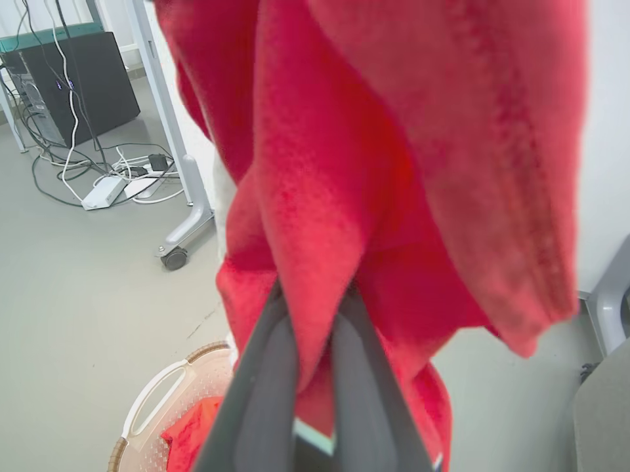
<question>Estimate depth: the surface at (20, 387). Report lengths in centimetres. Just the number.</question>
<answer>61.0</answer>
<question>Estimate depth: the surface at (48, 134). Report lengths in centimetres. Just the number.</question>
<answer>151.4</answer>
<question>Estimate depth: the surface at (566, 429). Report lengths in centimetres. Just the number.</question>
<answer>50.2</answer>
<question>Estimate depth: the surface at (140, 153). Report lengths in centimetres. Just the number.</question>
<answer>149.6</answer>
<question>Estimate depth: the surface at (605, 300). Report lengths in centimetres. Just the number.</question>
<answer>58.7</answer>
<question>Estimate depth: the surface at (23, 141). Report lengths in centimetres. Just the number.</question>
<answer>163.0</answer>
